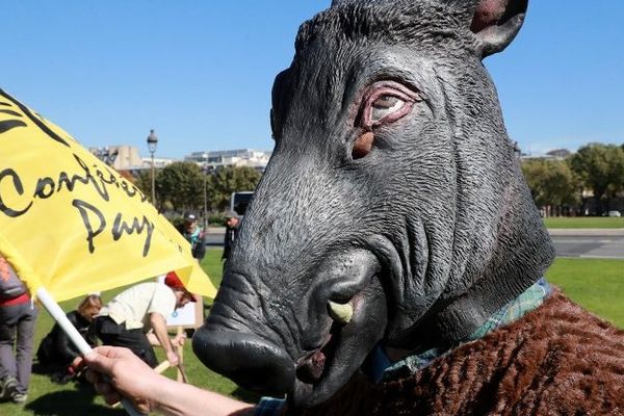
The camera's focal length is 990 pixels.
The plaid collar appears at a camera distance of 101.7 centimetres.
